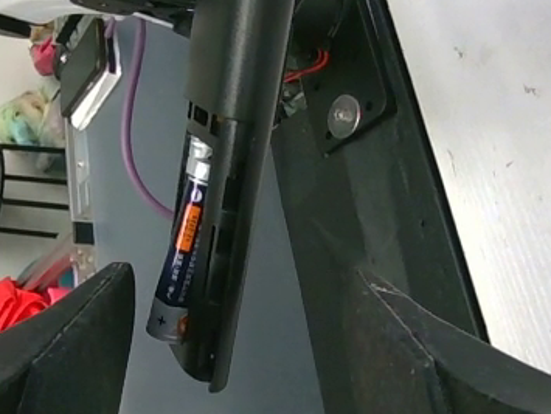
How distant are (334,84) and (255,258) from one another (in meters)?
0.156

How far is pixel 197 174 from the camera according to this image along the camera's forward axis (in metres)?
0.131

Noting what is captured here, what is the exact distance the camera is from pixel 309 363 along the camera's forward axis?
433 millimetres

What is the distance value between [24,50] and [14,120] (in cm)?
50.9

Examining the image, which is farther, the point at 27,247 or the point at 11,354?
the point at 27,247

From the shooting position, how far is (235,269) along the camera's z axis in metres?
0.131

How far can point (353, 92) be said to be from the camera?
0.413 metres

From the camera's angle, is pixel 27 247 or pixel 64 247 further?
pixel 27 247

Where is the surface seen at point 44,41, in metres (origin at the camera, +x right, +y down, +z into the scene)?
(-1.002, -0.720, 2.594)

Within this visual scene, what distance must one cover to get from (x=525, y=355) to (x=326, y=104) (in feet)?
0.693

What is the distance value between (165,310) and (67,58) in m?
0.806

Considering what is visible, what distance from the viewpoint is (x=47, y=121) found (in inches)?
93.28

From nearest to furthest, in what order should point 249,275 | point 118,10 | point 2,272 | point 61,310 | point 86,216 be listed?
point 61,310 < point 118,10 < point 249,275 < point 86,216 < point 2,272

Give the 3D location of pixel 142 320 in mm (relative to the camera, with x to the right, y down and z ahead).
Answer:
(-144, 122, 655)

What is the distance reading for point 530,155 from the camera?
318 mm

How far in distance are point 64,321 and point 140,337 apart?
1.884ft

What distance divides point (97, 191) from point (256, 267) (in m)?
0.365

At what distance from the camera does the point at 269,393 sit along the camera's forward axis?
18.46 inches

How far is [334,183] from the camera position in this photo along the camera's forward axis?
0.430 metres

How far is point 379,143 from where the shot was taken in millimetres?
400

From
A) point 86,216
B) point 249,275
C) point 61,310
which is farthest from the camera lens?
point 86,216

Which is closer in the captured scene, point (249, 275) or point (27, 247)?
point (249, 275)

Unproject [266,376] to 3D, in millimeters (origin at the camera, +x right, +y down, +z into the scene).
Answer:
(-8, 130, 472)
